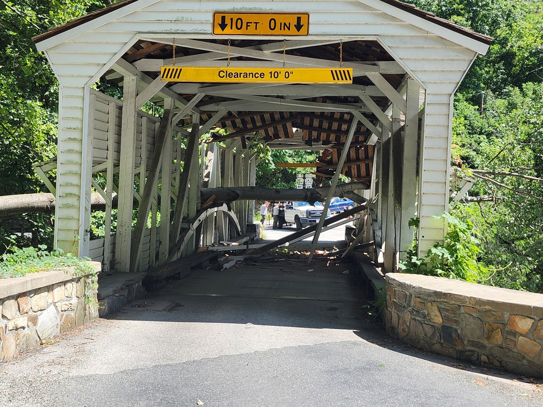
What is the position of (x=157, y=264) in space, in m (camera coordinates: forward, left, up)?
(10.42, 2.36, -1.25)

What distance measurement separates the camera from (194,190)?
40.8 feet

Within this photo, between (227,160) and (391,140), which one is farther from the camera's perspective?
(227,160)

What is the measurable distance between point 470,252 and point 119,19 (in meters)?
5.59

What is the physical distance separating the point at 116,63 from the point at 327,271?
23.4 ft

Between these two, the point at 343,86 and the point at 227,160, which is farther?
the point at 227,160

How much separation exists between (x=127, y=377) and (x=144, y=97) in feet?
17.4

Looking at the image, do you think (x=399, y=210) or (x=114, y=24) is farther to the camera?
(x=399, y=210)

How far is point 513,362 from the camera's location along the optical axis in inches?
181

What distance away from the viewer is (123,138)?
28.0ft

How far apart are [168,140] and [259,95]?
2.41 metres

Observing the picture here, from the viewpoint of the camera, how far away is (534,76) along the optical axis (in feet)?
99.2

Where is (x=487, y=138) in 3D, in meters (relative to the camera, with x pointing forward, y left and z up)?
(22.70, -9.71, 2.91)

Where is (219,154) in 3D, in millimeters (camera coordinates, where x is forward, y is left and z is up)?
(16203, 1654, 1567)

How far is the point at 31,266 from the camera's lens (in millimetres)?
5402

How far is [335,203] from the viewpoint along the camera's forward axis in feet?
104

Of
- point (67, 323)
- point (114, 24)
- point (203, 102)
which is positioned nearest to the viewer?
point (67, 323)

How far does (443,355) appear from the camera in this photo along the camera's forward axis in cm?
516

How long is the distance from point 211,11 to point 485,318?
16.6ft

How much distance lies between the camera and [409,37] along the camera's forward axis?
663 centimetres

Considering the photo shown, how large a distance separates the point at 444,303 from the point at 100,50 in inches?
211

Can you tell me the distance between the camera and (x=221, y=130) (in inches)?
757

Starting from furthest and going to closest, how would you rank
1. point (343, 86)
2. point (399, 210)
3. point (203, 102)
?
1. point (203, 102)
2. point (343, 86)
3. point (399, 210)
